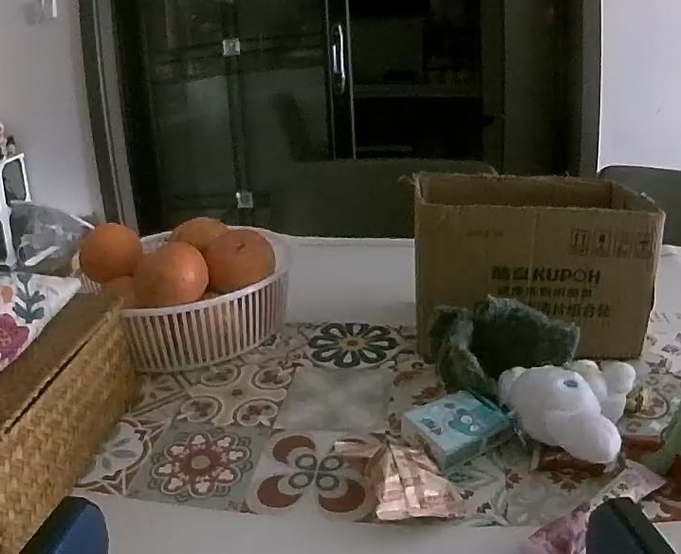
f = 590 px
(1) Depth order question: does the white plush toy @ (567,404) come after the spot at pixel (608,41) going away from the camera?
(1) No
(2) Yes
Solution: 1
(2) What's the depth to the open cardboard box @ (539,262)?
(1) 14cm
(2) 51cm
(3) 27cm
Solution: 2
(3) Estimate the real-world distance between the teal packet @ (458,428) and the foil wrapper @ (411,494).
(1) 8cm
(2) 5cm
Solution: 1
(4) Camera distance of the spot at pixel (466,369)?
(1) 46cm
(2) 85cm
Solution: 1
